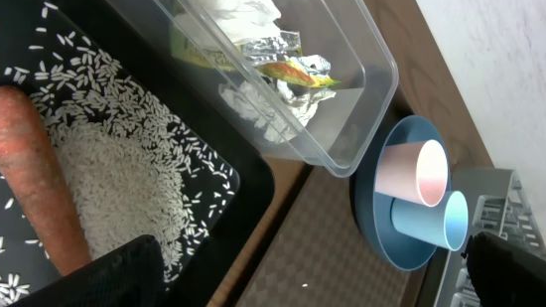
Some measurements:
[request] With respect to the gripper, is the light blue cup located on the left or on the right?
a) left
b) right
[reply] b
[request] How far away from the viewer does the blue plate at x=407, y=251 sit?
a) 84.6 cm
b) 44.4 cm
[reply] b
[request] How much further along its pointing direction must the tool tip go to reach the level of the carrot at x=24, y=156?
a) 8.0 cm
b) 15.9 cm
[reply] a
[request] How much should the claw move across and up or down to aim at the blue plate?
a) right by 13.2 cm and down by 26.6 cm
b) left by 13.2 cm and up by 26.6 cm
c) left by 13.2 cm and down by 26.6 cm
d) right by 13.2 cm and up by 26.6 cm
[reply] a
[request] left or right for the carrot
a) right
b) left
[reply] b
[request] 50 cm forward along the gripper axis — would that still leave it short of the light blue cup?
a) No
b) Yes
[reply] a
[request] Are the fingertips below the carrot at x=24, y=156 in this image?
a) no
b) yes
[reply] b
